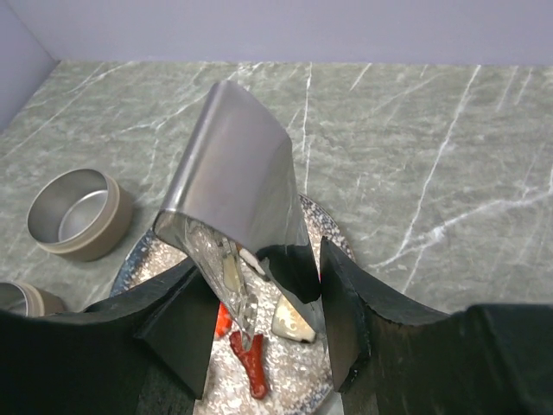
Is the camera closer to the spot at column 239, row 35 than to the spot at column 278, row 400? Nope.
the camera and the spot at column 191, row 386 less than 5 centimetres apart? Nope.
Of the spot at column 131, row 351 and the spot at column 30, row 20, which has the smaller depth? The spot at column 131, row 351.
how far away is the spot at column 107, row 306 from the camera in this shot 7.7 centimetres.
